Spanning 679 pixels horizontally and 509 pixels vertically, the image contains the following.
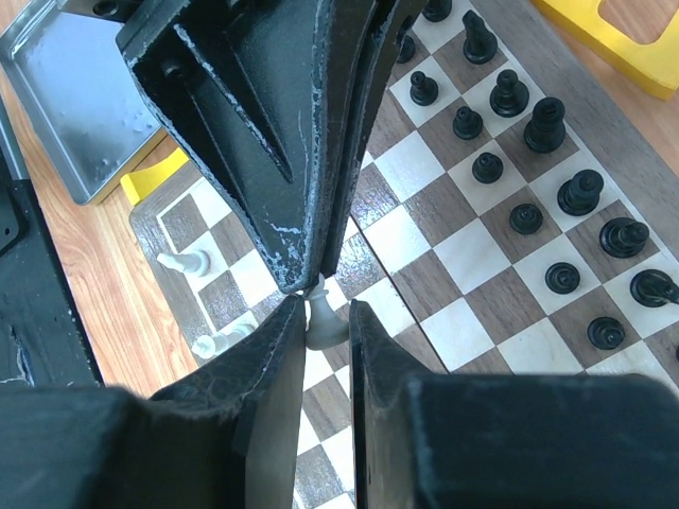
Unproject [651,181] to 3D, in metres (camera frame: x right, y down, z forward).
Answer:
(0.150, -0.035, 0.214)

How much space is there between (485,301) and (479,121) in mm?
96

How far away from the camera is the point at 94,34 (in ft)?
1.278

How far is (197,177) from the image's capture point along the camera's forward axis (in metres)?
0.311

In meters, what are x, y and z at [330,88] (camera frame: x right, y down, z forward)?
(-0.002, -0.040, 0.109)

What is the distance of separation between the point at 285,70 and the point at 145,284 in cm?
28.3

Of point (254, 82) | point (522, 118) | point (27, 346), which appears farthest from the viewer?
point (27, 346)

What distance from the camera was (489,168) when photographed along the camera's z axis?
0.755 ft

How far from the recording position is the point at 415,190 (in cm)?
25.5

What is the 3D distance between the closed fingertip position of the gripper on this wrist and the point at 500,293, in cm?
12.3

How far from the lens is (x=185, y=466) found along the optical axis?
49mm

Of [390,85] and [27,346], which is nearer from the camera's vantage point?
[390,85]

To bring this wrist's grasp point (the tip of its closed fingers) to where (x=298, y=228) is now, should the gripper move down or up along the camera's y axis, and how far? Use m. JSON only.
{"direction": "up", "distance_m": 0.025}

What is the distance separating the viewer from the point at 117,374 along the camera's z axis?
36.2 cm

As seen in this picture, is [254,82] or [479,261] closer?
[254,82]

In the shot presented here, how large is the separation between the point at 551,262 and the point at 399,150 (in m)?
0.102

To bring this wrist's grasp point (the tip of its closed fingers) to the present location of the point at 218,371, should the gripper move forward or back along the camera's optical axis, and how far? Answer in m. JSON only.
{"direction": "back", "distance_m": 0.065}

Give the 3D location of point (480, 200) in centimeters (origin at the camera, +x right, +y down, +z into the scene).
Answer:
(7.5, -2.9, 24.2)

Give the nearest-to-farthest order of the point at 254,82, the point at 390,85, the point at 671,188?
the point at 254,82 < the point at 671,188 < the point at 390,85

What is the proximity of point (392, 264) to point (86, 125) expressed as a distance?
0.979ft

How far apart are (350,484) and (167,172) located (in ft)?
0.814

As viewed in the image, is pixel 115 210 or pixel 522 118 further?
pixel 115 210

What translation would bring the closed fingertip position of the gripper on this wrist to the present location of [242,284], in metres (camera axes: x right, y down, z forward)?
(-0.058, 0.002, 0.145)

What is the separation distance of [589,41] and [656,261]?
0.398 ft

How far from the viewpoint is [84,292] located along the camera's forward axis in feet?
1.246

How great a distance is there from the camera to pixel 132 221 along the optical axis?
13.05 inches

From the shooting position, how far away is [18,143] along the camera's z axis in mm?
420
